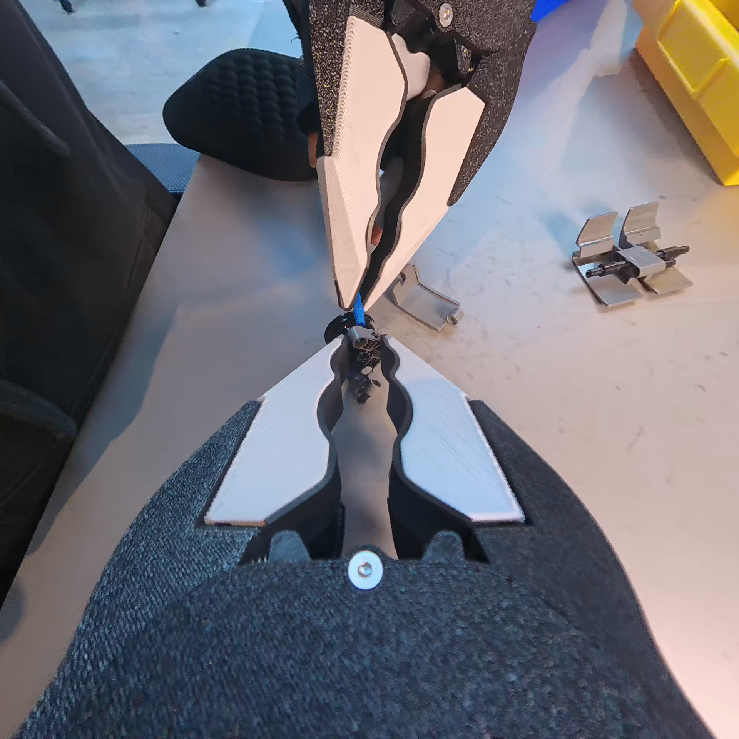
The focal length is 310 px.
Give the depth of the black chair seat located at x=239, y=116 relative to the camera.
Around 0.25 metres.
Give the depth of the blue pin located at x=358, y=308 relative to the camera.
Around 0.15 metres.
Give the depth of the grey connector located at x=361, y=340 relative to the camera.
Around 0.14 metres.
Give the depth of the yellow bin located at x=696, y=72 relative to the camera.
Around 0.22 metres.
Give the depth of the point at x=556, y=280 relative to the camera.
Around 0.20 metres.
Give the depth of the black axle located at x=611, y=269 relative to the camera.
Around 0.19 metres.
